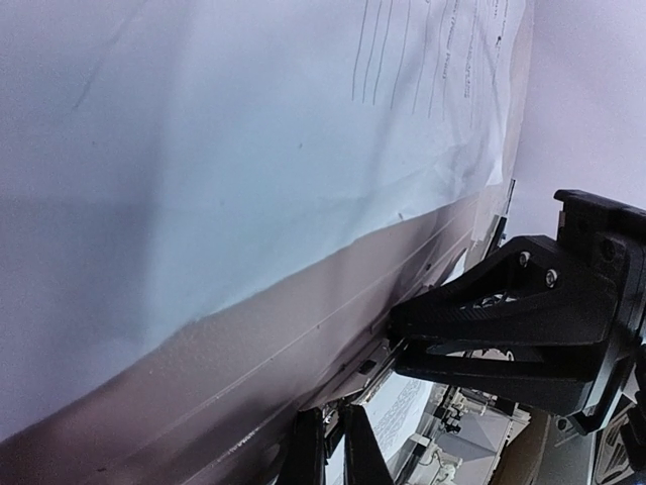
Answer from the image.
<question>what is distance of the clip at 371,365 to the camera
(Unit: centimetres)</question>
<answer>approximately 13.8 centimeters</answer>
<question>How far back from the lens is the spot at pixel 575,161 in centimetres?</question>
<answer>approximately 54.3 centimeters</answer>
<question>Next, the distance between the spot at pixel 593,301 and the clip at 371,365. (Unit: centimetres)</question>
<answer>approximately 9.3 centimeters</answer>
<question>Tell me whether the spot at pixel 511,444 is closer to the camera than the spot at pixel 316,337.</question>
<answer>no</answer>
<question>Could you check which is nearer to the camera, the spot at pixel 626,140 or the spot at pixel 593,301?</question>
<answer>the spot at pixel 593,301</answer>
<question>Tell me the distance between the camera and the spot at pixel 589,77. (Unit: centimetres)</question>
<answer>approximately 47.4 centimeters</answer>
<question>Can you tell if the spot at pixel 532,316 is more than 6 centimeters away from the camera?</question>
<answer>yes</answer>
